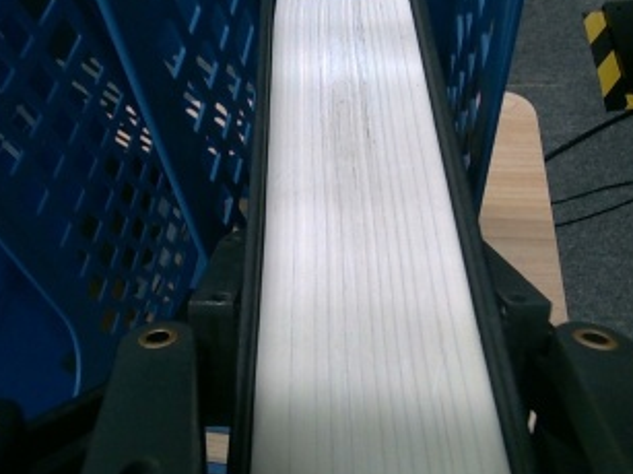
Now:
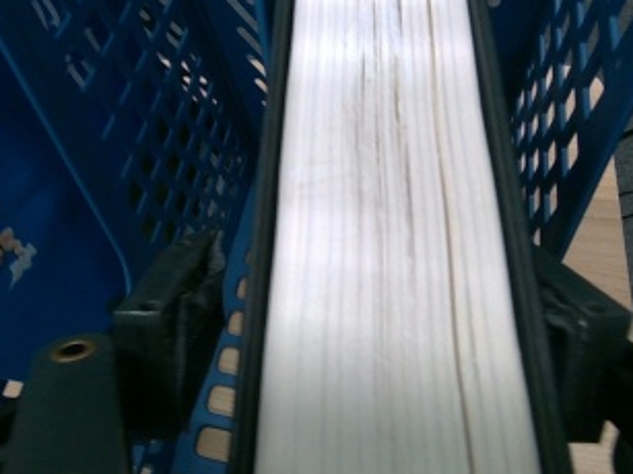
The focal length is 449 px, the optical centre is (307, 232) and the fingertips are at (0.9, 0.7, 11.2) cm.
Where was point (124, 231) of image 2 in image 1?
[67, 297]
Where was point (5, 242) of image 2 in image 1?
out of view
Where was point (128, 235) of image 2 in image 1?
[73, 300]
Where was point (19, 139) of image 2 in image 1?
out of view
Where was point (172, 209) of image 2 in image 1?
[119, 265]
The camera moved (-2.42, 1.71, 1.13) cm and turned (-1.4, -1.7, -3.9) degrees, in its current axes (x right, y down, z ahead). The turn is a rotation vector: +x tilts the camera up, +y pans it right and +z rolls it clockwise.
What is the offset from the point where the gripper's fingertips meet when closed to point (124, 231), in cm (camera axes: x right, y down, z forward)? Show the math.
In image 1: (67, 297)
Lens distortion: small
Without the rotation = (67, 297) rotated by (1.4, 1.7, 3.9) degrees = (81, 269)
Parallax in x = 81 - 124 = -43 px
Pixels from centre = 81 - 307 = -226 px
Depth = (focal length * move right - pixels from centre * move ahead) / parallax = (449 * (-2.42) - (-226) * 1.13) / (-43) = (-1086.58 - (-255.38)) / (-43) = -831.2 / (-43) = 19.3 cm
Right of the camera = (x - centre x) * depth / focal length = (124 - 307) * 19.3 / 449 = -7.9 cm
Down from the camera = (y - centre y) * depth / focal length = (231 - 232) * 19.3 / 449 = 0.0 cm
Offset = (right, down, depth) - fingertips = (-7.9, 0.0, 19.3) - (0.9, 0.7, 11.2) = (-8.8, -0.7, 8.1) cm
Is that point where the fingertips would close? no
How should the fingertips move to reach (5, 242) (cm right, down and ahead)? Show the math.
In image 1: out of view, so can't triangulate
Estimated depth ≈ 17.7 cm
Right of the camera = (x - centre x) * depth / focal length = (5 - 307) * 17.7 / 449 = -11.9 cm
Down from the camera = (y - centre y) * depth / focal length = (242 - 232) * 17.7 / 449 = 0.4 cm
Offset = (right, down, depth) - fingertips = (-11.9, 0.4, 17.7) - (0.9, 0.7, 11.2) = (-12.8, -0.3, 6.5) cm
Is that point where the fingertips would close? no
